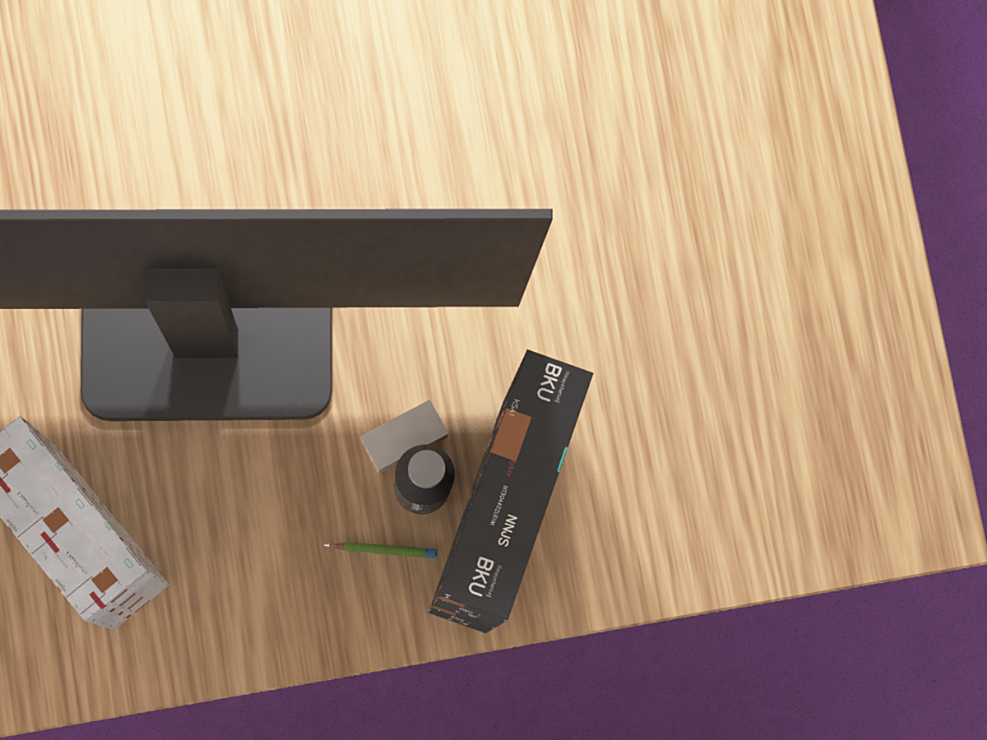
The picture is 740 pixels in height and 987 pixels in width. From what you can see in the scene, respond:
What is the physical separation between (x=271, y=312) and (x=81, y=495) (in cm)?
29.9

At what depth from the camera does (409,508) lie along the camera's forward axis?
6.141 feet

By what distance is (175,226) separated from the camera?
1498 mm

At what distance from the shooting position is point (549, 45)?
1.969m

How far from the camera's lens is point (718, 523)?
1.910m

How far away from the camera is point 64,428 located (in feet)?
6.197

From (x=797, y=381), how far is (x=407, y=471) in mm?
385

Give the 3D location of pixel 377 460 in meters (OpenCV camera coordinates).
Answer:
(-0.101, 0.079, 1.869)

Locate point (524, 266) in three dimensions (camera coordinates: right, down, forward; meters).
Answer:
(0.024, -0.079, 1.655)

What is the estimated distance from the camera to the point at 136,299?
5.783 feet

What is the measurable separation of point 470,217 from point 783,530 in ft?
1.840

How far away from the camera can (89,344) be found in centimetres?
189.2

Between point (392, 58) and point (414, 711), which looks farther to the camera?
point (414, 711)

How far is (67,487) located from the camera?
5.510 ft

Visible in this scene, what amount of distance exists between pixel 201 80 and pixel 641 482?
1.758ft

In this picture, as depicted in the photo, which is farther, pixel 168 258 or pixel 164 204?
pixel 164 204

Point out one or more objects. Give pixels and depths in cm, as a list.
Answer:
- bottle (423, 478): 175.6 cm
